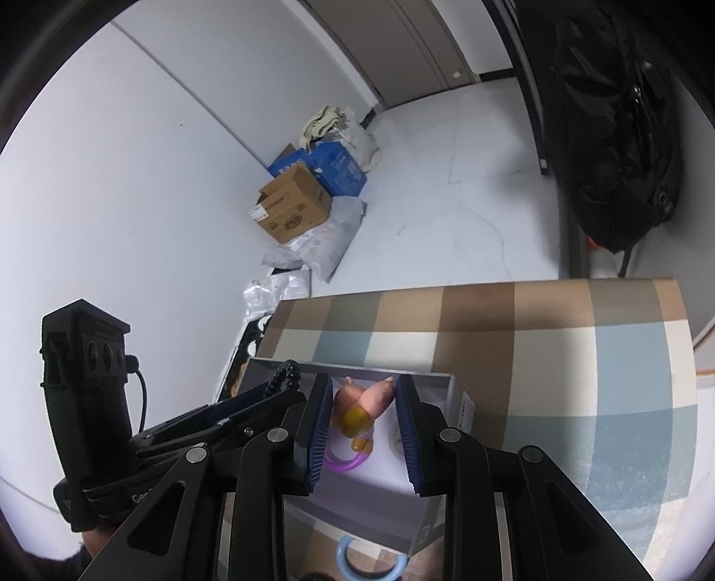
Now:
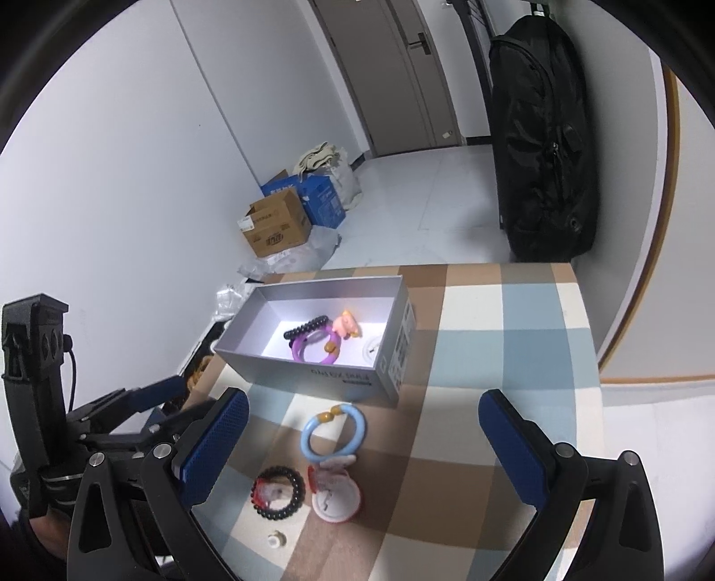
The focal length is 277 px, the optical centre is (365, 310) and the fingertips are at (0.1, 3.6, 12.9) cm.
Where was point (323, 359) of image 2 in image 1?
[353, 459]
